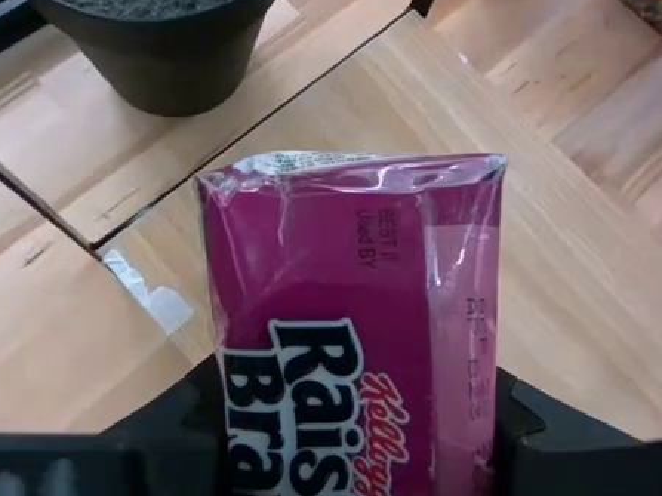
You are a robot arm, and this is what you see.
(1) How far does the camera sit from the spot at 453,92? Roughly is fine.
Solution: about 0.24m
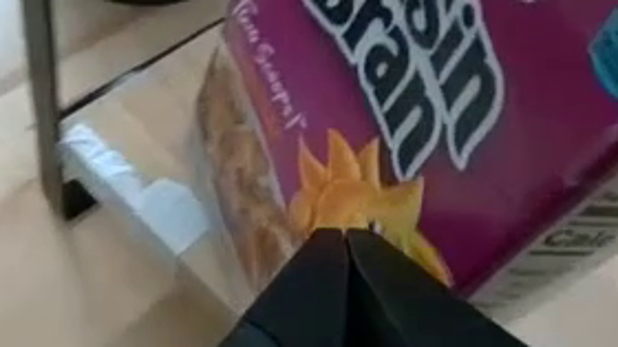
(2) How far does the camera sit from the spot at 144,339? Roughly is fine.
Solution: about 0.20m
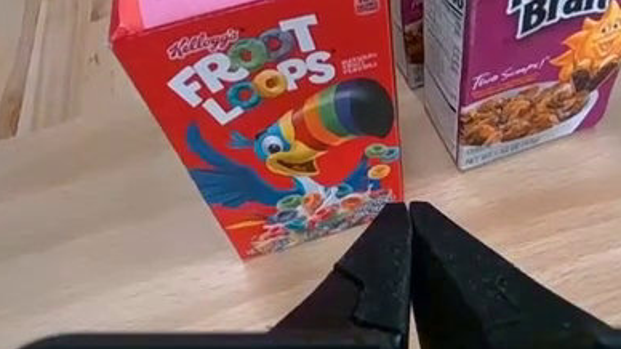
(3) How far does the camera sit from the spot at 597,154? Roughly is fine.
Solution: about 0.22m
